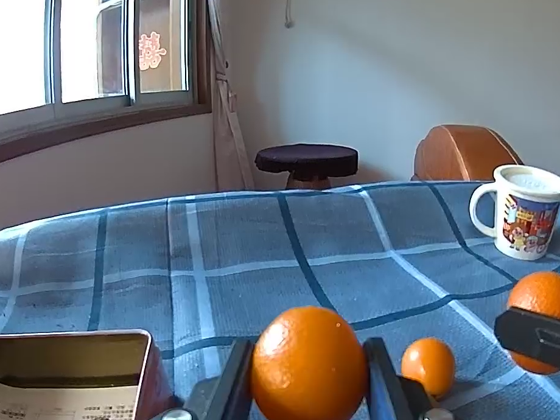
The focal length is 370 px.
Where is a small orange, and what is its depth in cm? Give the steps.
Position in the image: (310, 371)
Edge pixels: (251, 370), (367, 370)
Span in the image = 367 - 251 = 116 px
Actual span ≈ 3.3 cm
Distance from the camera = focal length * actual span / span in the image = 370 * 3.3 / 116 = 10.5 cm
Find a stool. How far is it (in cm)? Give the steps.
Position in the image: (310, 162)
Edge pixels: (256, 166), (357, 166)
Span in the image = 357 - 256 = 101 px
Actual span ≈ 57.2 cm
Distance from the camera = focal length * actual span / span in the image = 370 * 57.2 / 101 = 209.5 cm
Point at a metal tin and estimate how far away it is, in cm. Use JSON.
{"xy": [69, 358], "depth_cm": 20.3}
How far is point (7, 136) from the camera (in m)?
0.898
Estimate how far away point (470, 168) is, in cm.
123.6
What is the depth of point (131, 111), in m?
1.515
